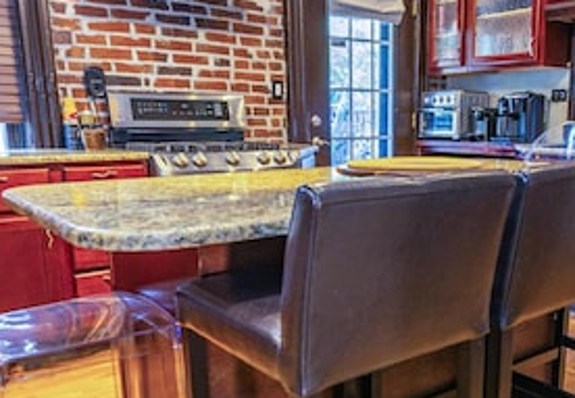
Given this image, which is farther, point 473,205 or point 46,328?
point 46,328

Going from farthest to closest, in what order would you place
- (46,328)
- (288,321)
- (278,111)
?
(278,111) > (46,328) > (288,321)

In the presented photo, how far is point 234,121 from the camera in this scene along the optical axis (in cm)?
360

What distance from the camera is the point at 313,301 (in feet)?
2.82

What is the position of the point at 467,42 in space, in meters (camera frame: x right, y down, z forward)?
(1.26, -1.07, 4.13)

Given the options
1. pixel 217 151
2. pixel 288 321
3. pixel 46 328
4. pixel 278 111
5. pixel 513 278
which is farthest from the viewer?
pixel 278 111

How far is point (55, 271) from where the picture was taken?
2.80m

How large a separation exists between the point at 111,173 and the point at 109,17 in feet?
3.32

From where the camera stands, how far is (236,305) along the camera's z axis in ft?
3.60

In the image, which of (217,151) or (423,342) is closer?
(423,342)

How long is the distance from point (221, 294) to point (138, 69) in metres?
2.65

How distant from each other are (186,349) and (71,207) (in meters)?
0.34

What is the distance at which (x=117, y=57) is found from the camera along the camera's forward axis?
350cm

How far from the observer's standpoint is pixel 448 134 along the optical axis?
4195 millimetres

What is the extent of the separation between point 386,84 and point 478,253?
3.69m

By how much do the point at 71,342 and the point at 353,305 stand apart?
82 cm

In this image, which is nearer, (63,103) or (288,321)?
(288,321)

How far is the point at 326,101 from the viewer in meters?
4.21

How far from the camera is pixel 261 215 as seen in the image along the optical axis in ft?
3.53

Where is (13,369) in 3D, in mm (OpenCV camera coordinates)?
(-593, 384, 1410)

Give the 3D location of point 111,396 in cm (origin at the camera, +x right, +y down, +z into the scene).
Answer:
(-66, 77, 239)

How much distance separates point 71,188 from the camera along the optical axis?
1.56 meters

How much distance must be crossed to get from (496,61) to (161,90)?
212cm
